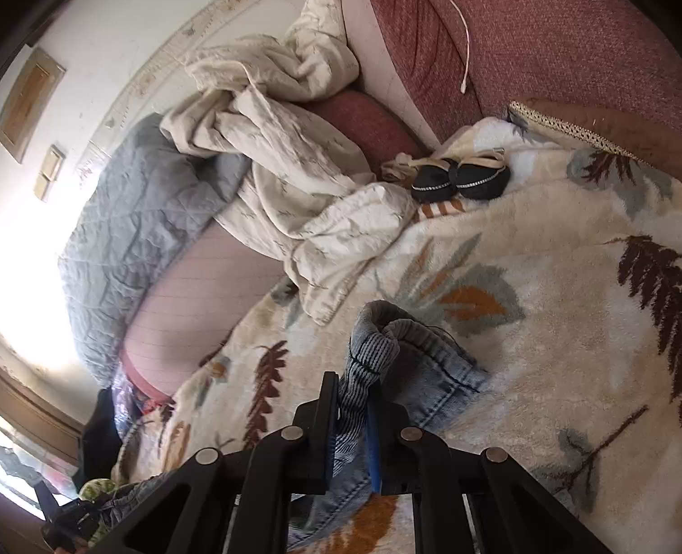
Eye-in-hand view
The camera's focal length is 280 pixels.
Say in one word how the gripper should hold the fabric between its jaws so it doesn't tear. Gently
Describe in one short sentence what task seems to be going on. A gripper seems to be picking up or folding a denim garment on a bed or sofa.
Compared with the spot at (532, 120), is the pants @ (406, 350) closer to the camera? yep
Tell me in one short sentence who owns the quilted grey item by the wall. I can't tell who owns it from the photo.
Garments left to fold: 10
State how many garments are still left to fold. 10 garments
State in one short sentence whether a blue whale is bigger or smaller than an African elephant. A blue whale is much bigger than an African elephant.
